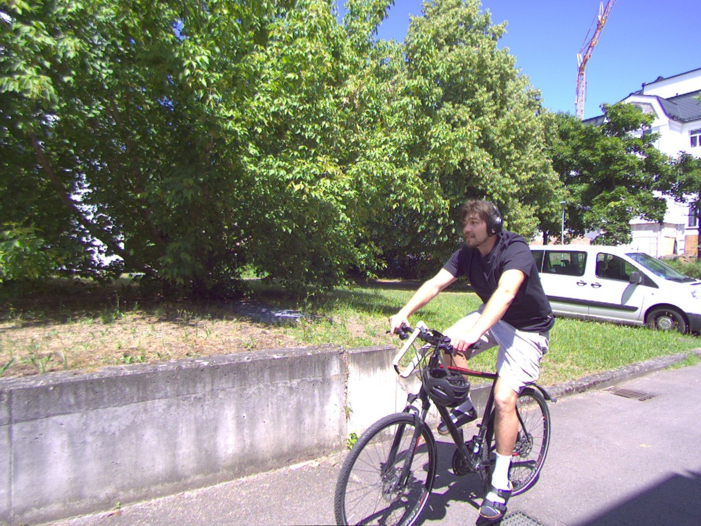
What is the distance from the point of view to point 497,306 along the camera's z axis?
2.92 meters

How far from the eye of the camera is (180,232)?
5164 mm

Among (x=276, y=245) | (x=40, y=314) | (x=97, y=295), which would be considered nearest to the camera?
(x=40, y=314)

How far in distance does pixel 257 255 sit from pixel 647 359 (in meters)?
5.76

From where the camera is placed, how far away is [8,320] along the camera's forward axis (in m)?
3.99

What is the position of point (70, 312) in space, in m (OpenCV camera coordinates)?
(-3.09, 0.53, 4.64)

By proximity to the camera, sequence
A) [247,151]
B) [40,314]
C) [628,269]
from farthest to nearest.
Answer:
[628,269] > [247,151] > [40,314]

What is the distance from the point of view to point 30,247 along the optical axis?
14.1 ft

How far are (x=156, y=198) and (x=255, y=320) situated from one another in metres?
1.66

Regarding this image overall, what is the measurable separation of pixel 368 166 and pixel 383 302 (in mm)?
3098

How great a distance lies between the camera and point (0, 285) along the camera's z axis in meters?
4.76

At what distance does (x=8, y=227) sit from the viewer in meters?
3.88

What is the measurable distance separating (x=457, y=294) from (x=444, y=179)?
16.2 metres

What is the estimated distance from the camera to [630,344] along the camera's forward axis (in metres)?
7.05

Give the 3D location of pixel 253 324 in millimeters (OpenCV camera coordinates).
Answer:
(-1018, 619, 4474)

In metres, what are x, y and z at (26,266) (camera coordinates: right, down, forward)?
(-3.22, 0.03, 4.16)

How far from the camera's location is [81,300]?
5.51 m

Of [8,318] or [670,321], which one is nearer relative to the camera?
[8,318]

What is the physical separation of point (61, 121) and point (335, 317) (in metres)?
3.52

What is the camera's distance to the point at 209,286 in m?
6.79

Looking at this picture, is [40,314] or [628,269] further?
[628,269]

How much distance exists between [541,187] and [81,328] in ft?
84.8

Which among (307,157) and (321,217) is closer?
(307,157)
